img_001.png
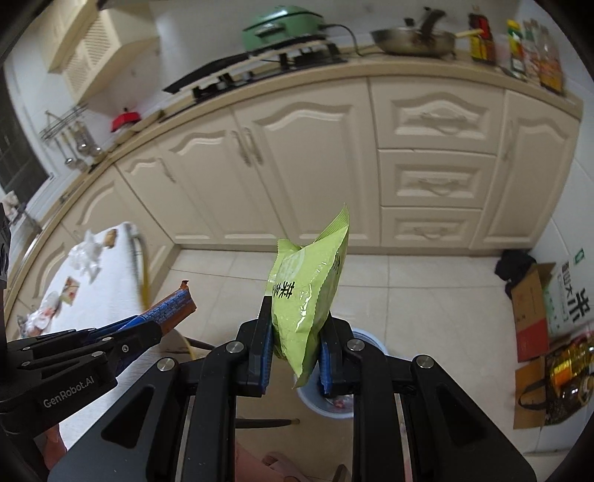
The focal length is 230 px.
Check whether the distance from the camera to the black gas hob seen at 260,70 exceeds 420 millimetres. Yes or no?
yes
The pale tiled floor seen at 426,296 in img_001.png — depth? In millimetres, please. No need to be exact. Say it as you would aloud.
seven hundred fifty-seven millimetres
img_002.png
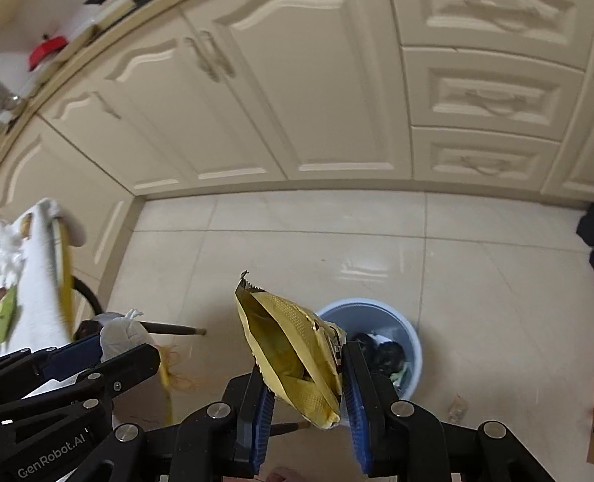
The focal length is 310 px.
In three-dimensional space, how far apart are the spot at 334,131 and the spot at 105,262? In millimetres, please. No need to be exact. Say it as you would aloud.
one thousand seventy millimetres
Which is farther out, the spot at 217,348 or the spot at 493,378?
the spot at 217,348
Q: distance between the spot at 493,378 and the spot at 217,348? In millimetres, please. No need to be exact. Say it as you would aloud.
seven hundred eighty-eight millimetres
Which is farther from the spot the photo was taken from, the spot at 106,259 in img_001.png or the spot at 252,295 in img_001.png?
the spot at 252,295 in img_001.png
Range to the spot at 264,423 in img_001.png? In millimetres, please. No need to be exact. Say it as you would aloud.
four hundred fifty-four millimetres
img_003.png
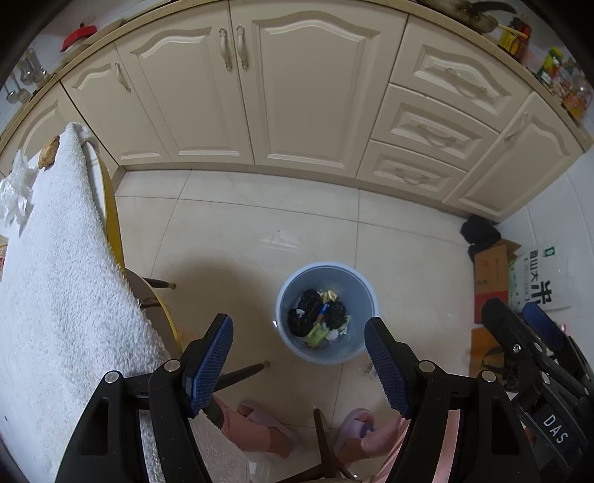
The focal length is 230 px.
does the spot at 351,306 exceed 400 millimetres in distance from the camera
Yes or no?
yes
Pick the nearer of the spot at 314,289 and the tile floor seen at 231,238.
the spot at 314,289
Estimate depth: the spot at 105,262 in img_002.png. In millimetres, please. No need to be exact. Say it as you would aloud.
one thousand one hundred forty-nine millimetres
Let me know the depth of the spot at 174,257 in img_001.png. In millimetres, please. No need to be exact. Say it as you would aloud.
one thousand two hundred ninety-three millimetres
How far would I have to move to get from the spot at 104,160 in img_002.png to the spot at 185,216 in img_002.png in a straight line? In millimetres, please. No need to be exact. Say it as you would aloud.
four hundred twenty-one millimetres
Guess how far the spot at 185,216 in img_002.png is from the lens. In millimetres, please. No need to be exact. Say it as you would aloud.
one thousand one hundred ninety-four millimetres
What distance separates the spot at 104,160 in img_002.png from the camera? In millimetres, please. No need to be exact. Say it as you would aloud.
one thousand twenty-seven millimetres
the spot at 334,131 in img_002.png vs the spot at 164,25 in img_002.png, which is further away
the spot at 334,131 in img_002.png
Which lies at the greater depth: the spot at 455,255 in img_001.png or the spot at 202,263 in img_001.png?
the spot at 202,263 in img_001.png
